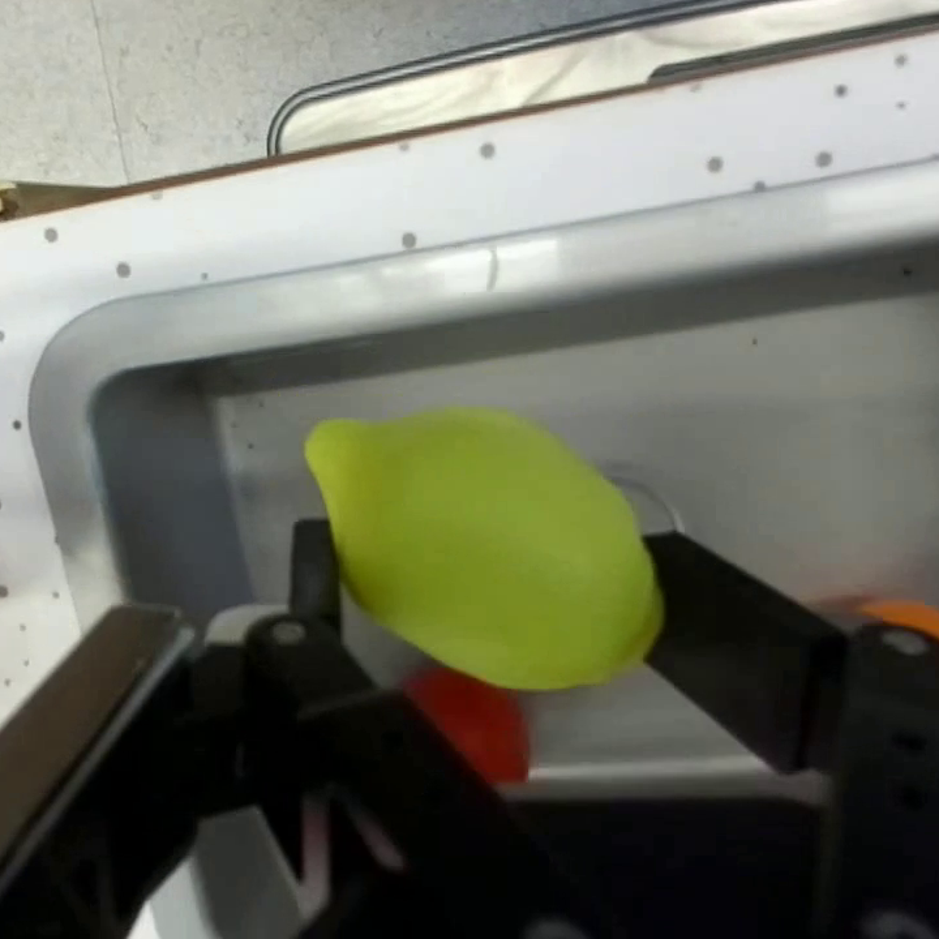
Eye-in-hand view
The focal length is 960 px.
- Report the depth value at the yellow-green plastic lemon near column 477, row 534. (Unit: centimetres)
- The depth is 14.3 centimetres.
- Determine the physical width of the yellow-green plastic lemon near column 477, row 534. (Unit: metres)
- It measures about 0.047 metres.
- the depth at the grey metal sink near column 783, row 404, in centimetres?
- I'd estimate 24.7 centimetres.
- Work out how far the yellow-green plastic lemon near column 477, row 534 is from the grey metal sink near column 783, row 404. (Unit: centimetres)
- Approximately 14.3 centimetres.
